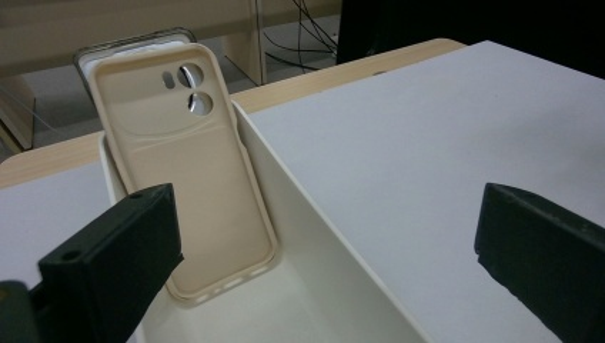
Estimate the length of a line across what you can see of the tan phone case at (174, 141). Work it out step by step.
Actual span ≈ 17.1 cm
Edges: (145, 52), (224, 288)
Span in the image = √((224 − 145)² + (288 − 52)²) = 249 px
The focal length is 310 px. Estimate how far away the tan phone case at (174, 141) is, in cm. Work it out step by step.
Depth = focal length × actual span / span in the image = 310 × 17.1 / 249 = 21.3 cm
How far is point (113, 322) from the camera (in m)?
0.063
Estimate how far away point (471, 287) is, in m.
0.229
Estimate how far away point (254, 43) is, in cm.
168.7
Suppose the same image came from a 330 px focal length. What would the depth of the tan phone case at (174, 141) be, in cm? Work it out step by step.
Depth = focal length × actual span / span in the image = 330 × 17.1 / 249 = 22.7 cm
